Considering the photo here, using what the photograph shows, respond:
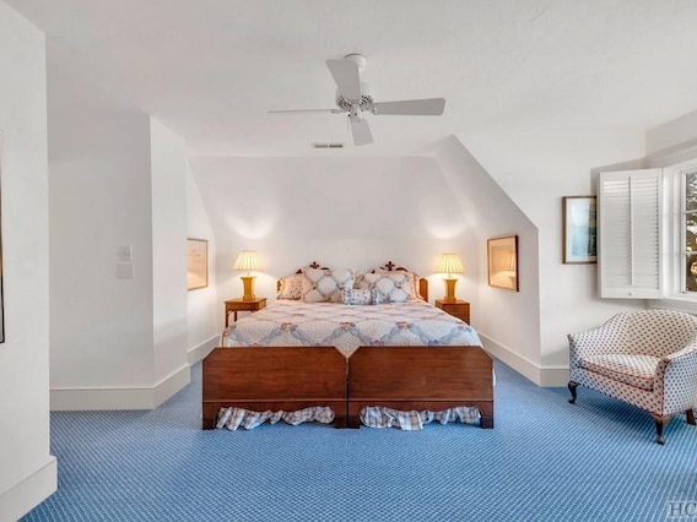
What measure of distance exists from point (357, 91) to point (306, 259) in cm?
313

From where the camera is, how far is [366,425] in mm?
2609

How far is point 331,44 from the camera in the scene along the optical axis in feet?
6.48

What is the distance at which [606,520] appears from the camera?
1683 mm

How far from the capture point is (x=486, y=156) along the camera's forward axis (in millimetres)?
3382

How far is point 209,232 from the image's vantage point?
467 cm

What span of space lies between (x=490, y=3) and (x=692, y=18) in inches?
43.0

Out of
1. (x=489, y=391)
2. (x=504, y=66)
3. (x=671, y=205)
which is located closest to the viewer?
(x=504, y=66)

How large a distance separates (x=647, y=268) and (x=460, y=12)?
9.66 feet

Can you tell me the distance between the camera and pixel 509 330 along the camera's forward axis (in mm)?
3998

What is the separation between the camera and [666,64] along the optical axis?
2.18 meters

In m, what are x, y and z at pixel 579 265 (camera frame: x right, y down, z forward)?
(2.25, 0.04, 3.37)

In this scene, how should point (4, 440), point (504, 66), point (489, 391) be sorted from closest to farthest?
1. point (4, 440)
2. point (504, 66)
3. point (489, 391)

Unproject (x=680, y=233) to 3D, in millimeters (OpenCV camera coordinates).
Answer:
(3037, -252, 3158)

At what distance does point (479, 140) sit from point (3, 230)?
138 inches

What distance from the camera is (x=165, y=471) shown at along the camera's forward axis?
6.95 feet

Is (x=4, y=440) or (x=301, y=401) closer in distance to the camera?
(x=4, y=440)

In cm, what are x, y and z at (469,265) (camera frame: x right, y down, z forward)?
(170, 6, 489)

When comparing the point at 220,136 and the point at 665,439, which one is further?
the point at 220,136

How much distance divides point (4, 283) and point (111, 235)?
4.35ft

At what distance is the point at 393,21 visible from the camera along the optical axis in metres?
1.79

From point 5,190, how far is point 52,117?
1.55m

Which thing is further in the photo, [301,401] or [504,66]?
[301,401]
